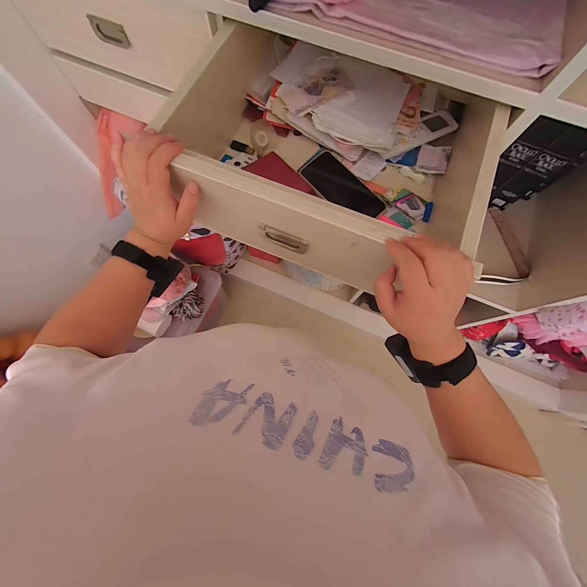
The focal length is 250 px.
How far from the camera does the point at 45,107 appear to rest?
0.642 metres

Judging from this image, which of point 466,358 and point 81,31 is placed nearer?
point 466,358

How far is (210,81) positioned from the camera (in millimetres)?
385

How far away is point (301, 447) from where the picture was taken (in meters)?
0.187

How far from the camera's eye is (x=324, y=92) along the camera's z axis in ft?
1.468

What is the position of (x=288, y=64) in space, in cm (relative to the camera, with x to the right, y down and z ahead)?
(-0.9, -42.3, 46.3)

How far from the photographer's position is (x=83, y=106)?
2.218 ft

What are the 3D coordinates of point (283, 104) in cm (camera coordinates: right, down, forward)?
(-1.7, -33.6, 44.7)

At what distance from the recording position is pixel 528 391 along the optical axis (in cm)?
125.2

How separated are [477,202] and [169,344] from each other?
37.8cm

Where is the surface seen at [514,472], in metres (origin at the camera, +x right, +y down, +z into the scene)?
(0.242, 0.196, 0.275)

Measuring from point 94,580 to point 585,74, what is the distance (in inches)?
26.02

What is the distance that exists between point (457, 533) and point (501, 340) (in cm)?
125.2

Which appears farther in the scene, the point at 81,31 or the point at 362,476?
the point at 81,31

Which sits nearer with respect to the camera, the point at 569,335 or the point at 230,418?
the point at 230,418

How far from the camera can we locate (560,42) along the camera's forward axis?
0.993ft

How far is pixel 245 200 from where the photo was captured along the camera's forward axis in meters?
0.321

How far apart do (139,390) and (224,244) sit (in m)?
0.866

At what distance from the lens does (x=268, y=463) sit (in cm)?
16.8

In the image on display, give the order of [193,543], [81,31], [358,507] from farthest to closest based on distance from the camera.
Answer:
[81,31]
[358,507]
[193,543]

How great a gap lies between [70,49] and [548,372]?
2062 millimetres

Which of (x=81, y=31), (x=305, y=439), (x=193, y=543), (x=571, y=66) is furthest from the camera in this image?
(x=81, y=31)

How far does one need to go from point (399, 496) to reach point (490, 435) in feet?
0.600
